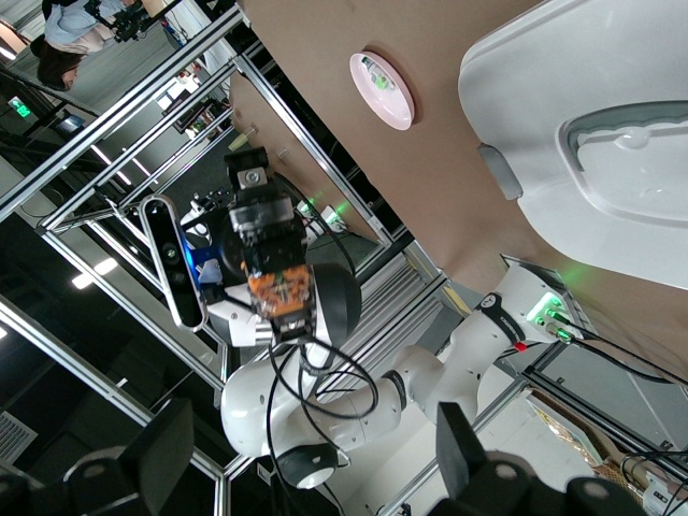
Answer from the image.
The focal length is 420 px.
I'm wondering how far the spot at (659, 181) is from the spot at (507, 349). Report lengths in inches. Estimated: 28.2 inches.
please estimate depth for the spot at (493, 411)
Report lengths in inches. The depth is 70.7 inches.
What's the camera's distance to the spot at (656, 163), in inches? 10.3 inches from the camera.
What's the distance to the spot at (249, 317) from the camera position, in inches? 14.3 inches or so.
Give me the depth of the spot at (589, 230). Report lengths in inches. That's 14.3 inches.
